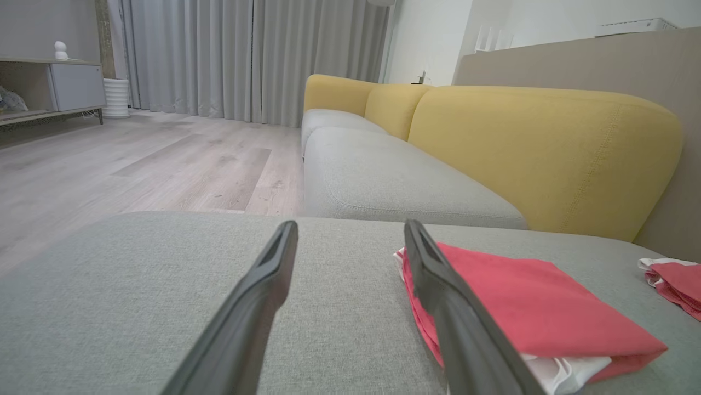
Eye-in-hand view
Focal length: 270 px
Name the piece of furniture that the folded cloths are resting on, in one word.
Sofa
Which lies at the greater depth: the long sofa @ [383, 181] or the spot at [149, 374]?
long sofa @ [383, 181]
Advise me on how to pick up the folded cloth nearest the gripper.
Pinch a folded edge gently and lift.
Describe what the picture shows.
A two-fingered gripper is held over a grey seat with folded red and white cloths, with a yellow backrest, a wooden floor, a low cabinet and grey curtains beyond.
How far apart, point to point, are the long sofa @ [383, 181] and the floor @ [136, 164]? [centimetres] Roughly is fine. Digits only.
154
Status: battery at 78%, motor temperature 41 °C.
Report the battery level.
78%
